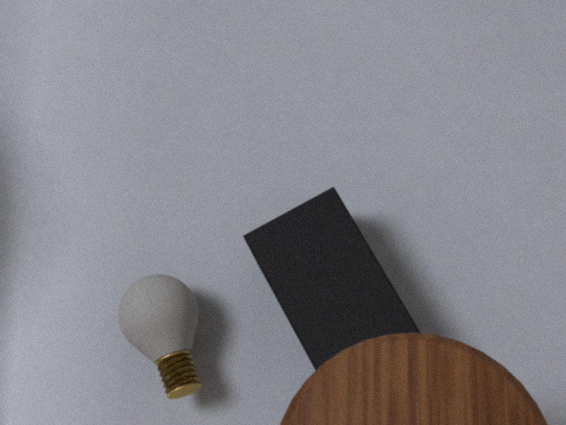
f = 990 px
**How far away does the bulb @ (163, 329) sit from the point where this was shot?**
12.2 in

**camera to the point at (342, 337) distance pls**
11.7 in

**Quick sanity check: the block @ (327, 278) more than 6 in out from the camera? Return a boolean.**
true

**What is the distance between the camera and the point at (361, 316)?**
11.8 in

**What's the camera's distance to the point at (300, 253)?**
12.1 in

